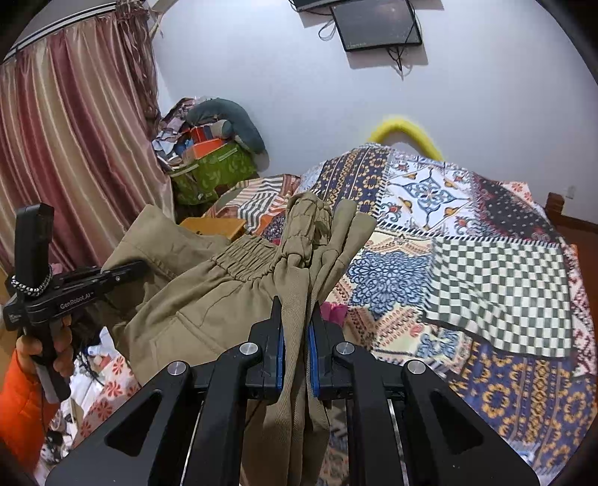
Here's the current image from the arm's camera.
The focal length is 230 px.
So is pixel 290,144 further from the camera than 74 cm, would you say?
Yes.
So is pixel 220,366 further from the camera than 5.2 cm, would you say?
Yes.
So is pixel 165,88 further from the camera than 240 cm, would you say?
No.
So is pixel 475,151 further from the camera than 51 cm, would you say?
Yes.
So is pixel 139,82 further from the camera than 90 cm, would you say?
Yes.
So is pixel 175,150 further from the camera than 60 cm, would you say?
Yes.
